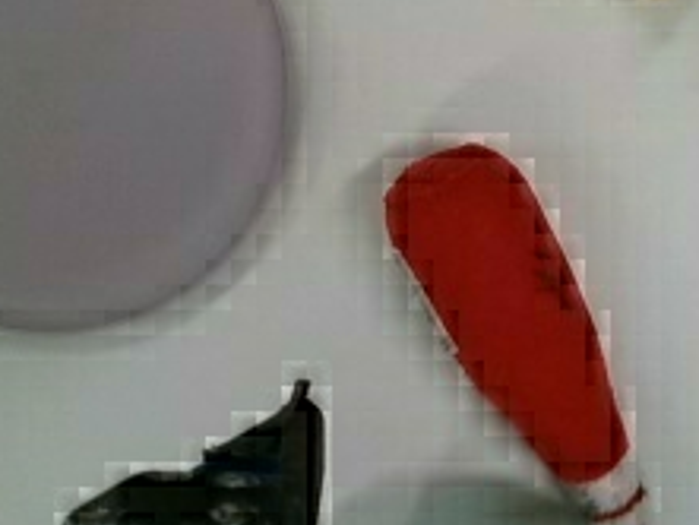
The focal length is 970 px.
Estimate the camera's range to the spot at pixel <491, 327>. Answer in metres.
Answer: 0.445 m.
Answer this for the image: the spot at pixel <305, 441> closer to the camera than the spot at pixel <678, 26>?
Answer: Yes.
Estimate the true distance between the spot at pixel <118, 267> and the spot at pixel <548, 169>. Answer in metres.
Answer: 0.212 m.
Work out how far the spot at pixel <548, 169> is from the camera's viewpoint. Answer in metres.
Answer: 0.476 m.
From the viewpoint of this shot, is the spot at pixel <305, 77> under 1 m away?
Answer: Yes.
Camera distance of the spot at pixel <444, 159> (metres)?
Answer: 0.455 m.
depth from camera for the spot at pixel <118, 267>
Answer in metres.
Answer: 0.461 m.
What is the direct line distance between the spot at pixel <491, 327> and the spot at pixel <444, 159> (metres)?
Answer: 0.081 m.
